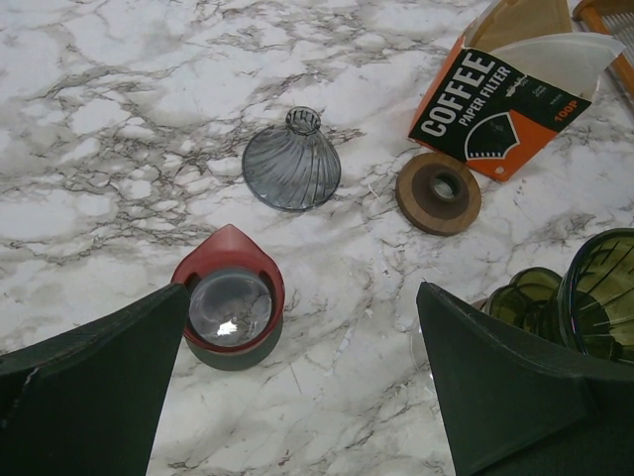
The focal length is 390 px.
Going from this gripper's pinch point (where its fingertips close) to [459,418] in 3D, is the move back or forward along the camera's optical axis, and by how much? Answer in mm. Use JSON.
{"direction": "back", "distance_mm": 41}

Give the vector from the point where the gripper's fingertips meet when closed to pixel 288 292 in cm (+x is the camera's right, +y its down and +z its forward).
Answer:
(-2.4, 3.0, 23.6)

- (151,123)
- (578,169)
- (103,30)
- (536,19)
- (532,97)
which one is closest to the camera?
(536,19)

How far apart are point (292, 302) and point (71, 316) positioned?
0.20 meters

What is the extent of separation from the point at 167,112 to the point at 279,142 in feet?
0.42

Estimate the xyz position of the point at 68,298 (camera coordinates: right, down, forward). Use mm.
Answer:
(-228, 51, 348)

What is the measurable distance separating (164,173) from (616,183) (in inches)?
22.20

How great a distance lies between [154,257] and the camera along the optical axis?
37.3 centimetres

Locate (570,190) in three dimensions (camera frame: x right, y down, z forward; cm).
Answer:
(31.9, -6.6, 49.0)

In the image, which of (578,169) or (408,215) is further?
(578,169)

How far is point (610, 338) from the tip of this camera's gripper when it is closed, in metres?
0.22

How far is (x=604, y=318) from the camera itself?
0.26m

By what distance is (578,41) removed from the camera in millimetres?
330

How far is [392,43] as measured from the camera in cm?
52.0

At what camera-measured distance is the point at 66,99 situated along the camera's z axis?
411 millimetres

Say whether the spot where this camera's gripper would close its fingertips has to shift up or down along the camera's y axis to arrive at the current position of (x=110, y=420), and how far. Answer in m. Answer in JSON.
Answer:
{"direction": "down", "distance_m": 0.025}

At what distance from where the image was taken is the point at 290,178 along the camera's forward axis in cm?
42.4

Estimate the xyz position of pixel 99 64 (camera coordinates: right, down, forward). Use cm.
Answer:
(-24.8, -19.9, 43.1)

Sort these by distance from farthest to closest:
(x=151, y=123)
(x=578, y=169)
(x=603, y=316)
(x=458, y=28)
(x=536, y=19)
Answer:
(x=458, y=28) → (x=578, y=169) → (x=151, y=123) → (x=536, y=19) → (x=603, y=316)

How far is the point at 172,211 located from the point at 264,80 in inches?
7.69

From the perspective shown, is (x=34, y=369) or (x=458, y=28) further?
(x=458, y=28)

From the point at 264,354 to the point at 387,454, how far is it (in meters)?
0.14

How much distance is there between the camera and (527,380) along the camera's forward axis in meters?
0.07

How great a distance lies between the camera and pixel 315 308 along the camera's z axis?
0.38 metres

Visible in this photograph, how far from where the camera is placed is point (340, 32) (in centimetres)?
51.0

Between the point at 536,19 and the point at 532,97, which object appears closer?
the point at 536,19

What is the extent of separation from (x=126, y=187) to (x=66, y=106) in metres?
0.12
